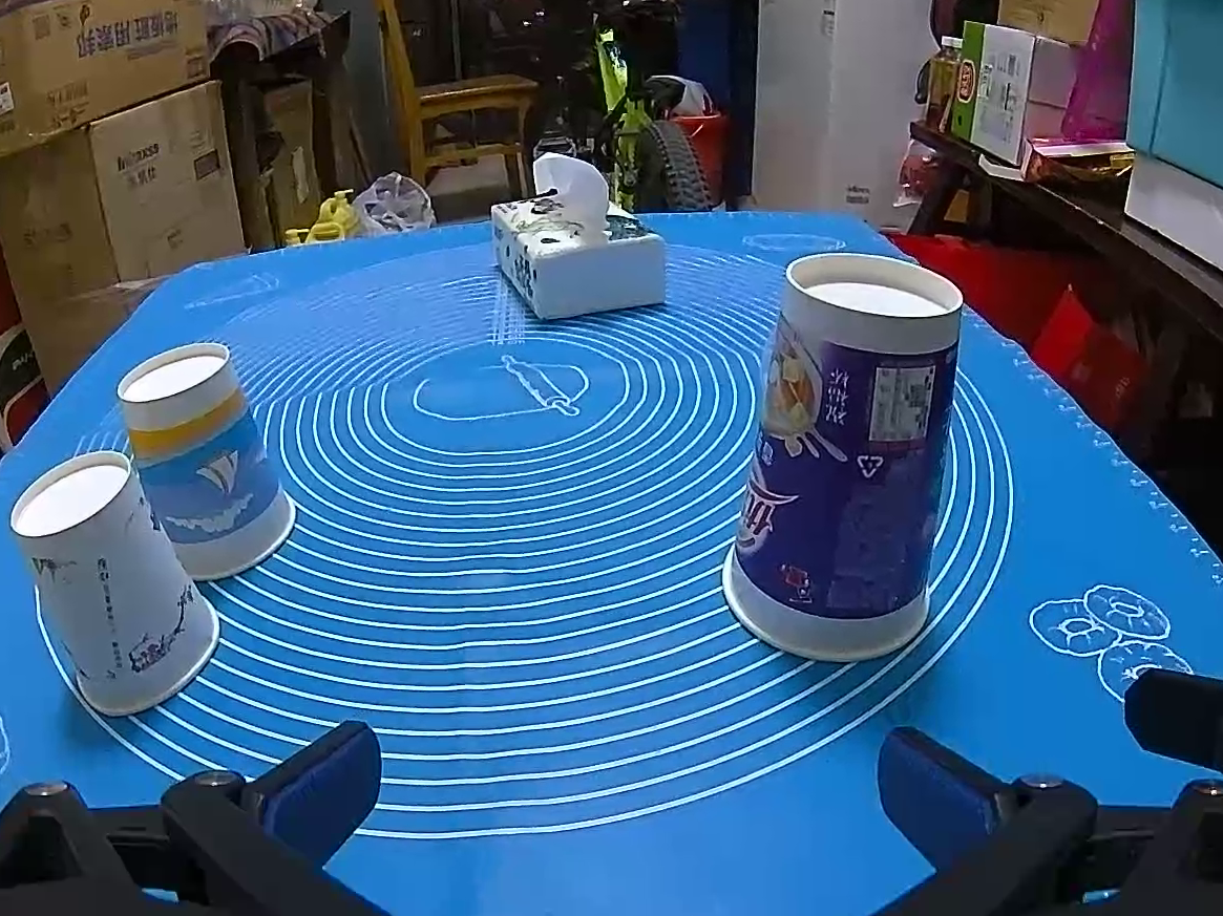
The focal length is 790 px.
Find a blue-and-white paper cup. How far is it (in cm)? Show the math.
Position in the image: (828, 562)
Edges: (756, 446), (943, 469)
Apparent size = sqrt((943 - 756)**2 + (469 - 446)**2) = 188 px
True size ~ 6.0 cm
Depth = focal length * true size / apparent size = 790 * 6.0 / 188 = 25.2 cm
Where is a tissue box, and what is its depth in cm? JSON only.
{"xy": [566, 278], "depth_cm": 47.6}
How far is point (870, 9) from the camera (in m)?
1.226
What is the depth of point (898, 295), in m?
0.221
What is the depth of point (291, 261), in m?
0.629
